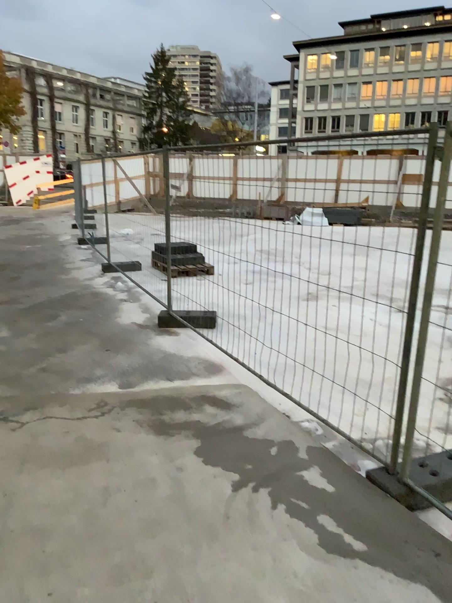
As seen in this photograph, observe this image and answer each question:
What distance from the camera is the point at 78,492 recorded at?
103 inches

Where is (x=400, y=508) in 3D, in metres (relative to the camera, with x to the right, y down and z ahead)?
(0.87, 1.07, 2.49)

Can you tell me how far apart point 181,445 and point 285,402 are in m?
0.96

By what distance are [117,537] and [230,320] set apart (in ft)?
7.87

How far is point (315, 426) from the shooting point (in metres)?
3.46

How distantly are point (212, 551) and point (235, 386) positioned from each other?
1936 millimetres

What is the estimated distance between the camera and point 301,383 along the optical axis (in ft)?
11.7

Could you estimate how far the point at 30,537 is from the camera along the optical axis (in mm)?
2258

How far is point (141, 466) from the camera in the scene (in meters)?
2.88

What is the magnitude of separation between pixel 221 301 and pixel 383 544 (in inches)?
105

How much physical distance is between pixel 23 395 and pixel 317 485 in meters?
2.39

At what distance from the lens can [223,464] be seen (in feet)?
9.62

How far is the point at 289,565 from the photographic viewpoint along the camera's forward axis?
2104mm

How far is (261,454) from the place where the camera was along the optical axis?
3.05 m

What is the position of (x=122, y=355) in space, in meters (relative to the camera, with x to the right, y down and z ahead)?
(-0.98, 0.58, 4.75)

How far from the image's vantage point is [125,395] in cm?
388

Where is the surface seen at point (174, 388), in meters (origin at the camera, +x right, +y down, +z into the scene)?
(-0.41, 0.76, 4.03)

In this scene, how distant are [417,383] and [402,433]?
0.97ft
